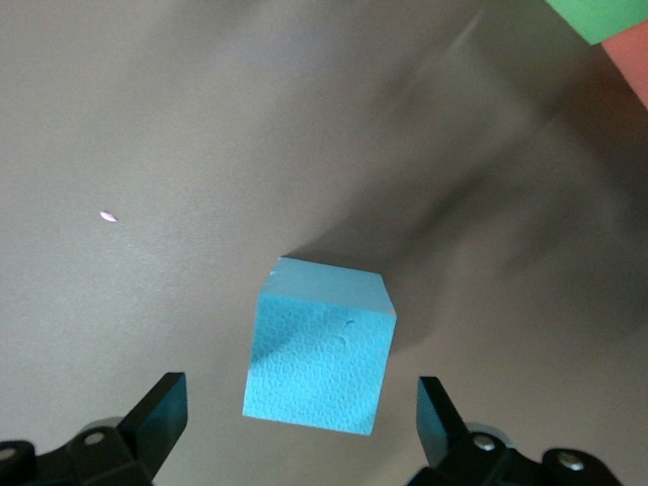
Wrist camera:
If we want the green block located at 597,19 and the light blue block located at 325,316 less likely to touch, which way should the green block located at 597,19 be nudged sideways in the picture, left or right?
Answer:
Right
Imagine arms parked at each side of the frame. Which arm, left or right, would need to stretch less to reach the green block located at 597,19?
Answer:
Right
